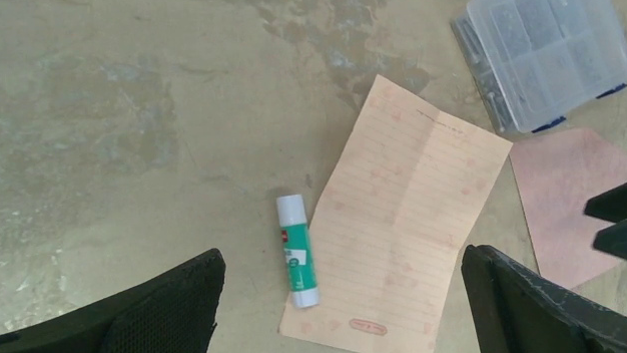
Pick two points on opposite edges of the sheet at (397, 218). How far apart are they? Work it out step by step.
Real size ≈ 20.7 cm
Edge pixels: (349, 349), (438, 109)
Apparent size = √((438 − 349)² + (349 − 109)²) = 256 px
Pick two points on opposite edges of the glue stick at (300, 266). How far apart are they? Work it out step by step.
Real size ≈ 8.1 cm
Edge pixels: (289, 196), (307, 307)
Apparent size = √((307 − 289)² + (307 − 196)²) = 112 px
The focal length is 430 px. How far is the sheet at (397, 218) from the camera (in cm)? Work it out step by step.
Distance from the camera = focal length × real size ÷ apparent size = 430 × 20.7 ÷ 256 = 34.8 cm
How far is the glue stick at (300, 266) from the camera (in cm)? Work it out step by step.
Distance from the camera = focal length × real size ÷ apparent size = 430 × 8.1 ÷ 112 = 31.1 cm
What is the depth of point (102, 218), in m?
0.27
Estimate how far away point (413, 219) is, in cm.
37.6
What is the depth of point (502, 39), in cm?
40.4
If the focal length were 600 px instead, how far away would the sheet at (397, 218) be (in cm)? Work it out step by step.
Distance from the camera = focal length × real size ÷ apparent size = 600 × 20.7 ÷ 256 = 48.5 cm
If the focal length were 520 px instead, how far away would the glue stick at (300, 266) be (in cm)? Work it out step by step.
Distance from the camera = focal length × real size ÷ apparent size = 520 × 8.1 ÷ 112 = 37.6 cm
